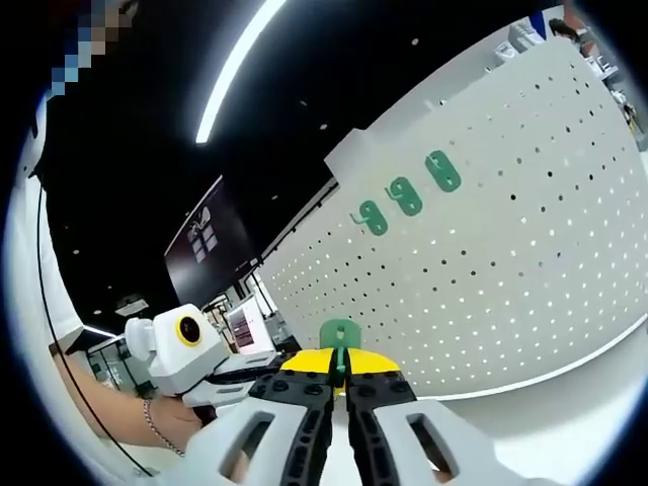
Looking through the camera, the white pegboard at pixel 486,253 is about 18 cm away.
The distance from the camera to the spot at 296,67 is 157 cm.
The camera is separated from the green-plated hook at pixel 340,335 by 12 cm.
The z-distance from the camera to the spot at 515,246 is 16 cm.
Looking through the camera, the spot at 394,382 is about 7 cm away.
